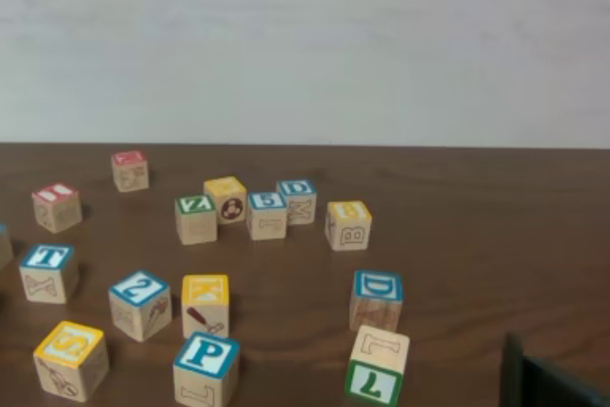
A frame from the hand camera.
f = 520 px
> Of the yellow-faced cube at <347, 223> or the patterned cube at <138, 296>, which would a left-moving sweep hit last?
the patterned cube
> If y grows downward from the top of the photo, does the patterned cube at <138, 296> have a smaller y than the yellow-faced cube at <347, 223>?
no
> Tallying items from right to left across the image, does the yellow-faced cube at <347, 223> get tallied before the patterned cube at <138, 296>?
yes
